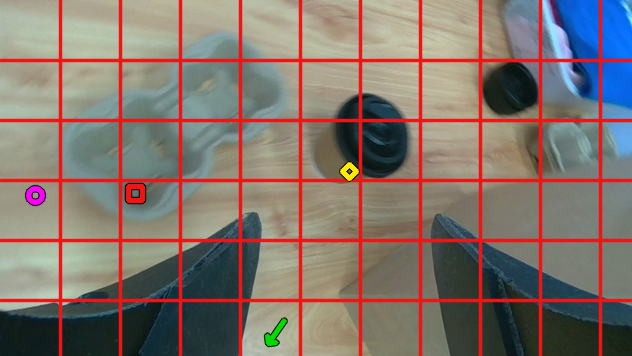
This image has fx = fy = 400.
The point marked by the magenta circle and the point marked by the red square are 7.4 cm apart.
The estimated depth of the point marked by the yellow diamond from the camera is 40.4 cm.
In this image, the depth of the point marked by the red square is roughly 37.8 cm.
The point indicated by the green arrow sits 39.9 cm from the camera.
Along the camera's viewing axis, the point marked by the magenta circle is 34.5 cm out.
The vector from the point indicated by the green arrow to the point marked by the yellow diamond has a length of 18.9 cm.
